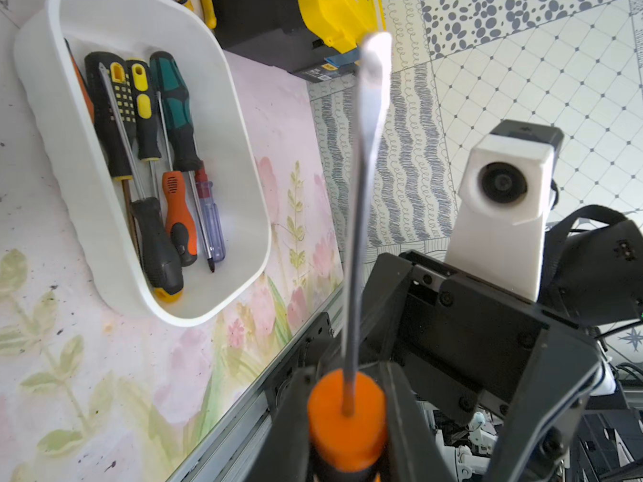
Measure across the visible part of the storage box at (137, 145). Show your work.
Actual size ≈ 16.6 cm
Edges: (55, 175), (240, 109)
Size in the image = √((240 - 55)² + (175 - 109)²) = 196 px
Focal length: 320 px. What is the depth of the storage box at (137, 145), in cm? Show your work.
Depth = focal length · actual size / size in the image = 320 · 16.6 / 196 = 27.1 cm
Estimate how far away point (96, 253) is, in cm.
22.6
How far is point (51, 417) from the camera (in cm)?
20.9
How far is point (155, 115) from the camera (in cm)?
29.2
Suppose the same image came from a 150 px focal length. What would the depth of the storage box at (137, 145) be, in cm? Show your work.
Depth = focal length · actual size / size in the image = 150 · 16.6 / 196 = 12.7 cm
